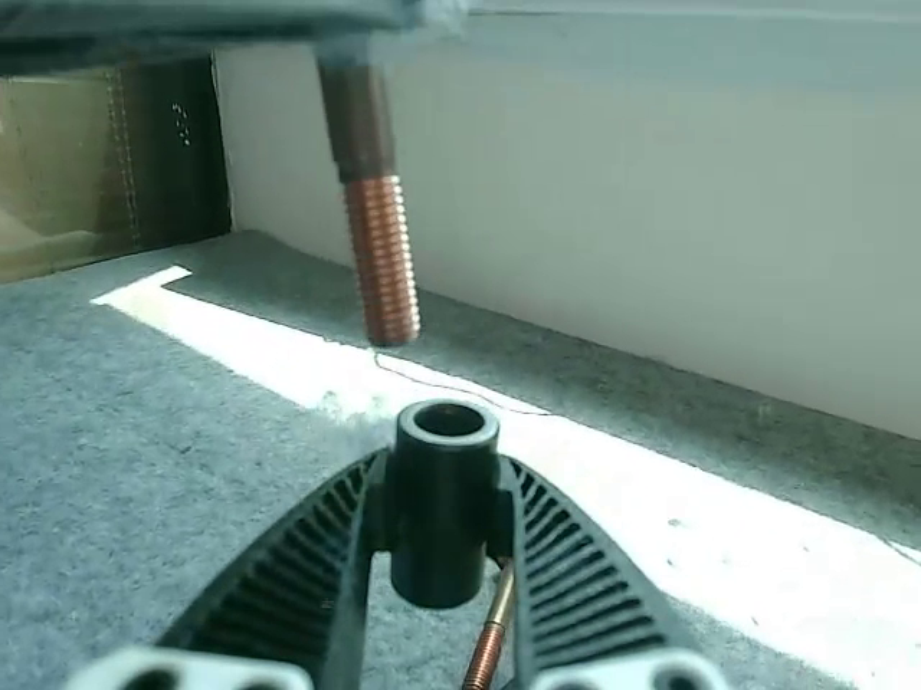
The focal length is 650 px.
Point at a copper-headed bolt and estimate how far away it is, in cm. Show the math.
Pixel: (353, 86)
Endpoints: (349, 63), (394, 344)
Span in pixels = √((394 − 349)² + (344 − 63)²) = 285 px
Physical span ≈ 4.5 cm
Distance = focal length × physical span / span in pixels = 650 × 4.5 / 285 = 10.3 cm
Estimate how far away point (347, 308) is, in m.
0.57
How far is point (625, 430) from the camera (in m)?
0.41
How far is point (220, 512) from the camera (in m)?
0.33
